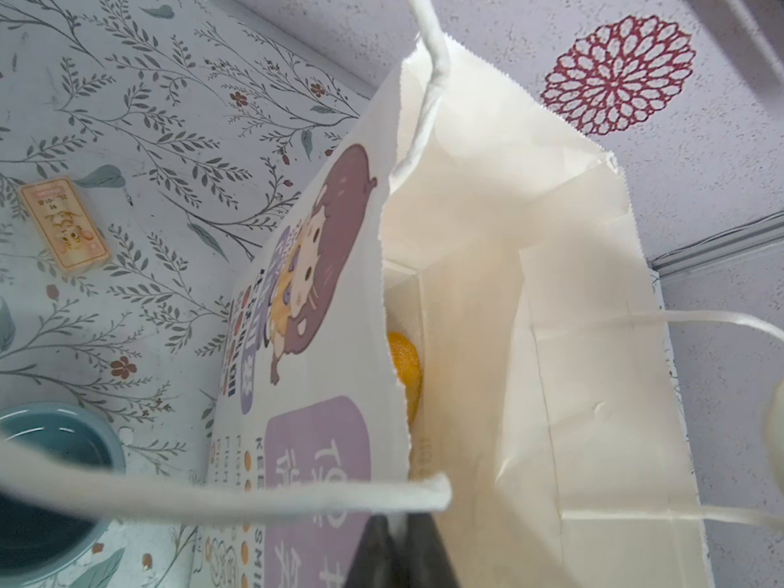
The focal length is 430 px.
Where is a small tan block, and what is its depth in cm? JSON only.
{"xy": [65, 225], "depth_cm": 28.7}
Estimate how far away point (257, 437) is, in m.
0.177
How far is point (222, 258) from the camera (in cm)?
35.6
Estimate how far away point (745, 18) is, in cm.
45.4
